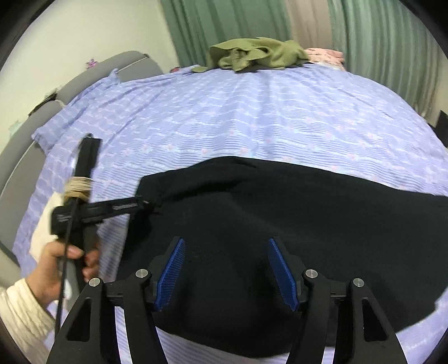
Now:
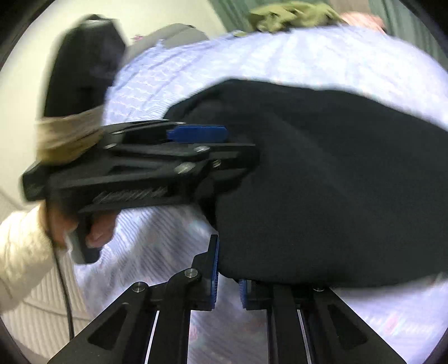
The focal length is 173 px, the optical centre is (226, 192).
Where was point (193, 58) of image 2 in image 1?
[151, 97]
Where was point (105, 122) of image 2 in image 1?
[51, 174]
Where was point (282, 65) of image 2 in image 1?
[281, 133]
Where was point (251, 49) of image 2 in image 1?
[228, 97]
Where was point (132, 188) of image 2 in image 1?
moved
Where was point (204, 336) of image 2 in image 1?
out of view
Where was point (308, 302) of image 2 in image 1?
on the gripper
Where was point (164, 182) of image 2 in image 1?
moved
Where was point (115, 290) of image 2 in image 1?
out of view
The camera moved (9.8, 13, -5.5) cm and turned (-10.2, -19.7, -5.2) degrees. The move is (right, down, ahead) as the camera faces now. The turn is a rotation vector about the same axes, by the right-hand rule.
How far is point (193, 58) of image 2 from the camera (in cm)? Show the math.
Match in image 1: (151, 97)
Lens distortion: too large to triangulate
Estimated depth ≈ 73.7 cm
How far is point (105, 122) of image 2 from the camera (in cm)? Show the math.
Match in image 1: (51, 174)
Lens distortion: too large to triangulate
Estimated depth ≈ 65.1 cm
